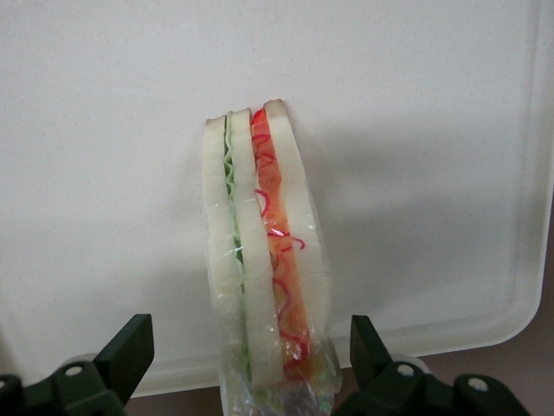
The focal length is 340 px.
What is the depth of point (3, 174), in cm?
19.7
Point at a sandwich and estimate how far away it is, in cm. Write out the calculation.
Location: (265, 250)
Edge pixels: (207, 267), (325, 255)
Size in the image = sqrt((325 - 207)**2 + (267 - 255)**2) = 119 px
True size ~ 5.1 cm
Distance from the camera = focal length * true size / size in the image = 340 * 5.1 / 119 = 14.6 cm
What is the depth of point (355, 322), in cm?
13.7
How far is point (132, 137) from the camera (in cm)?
19.4
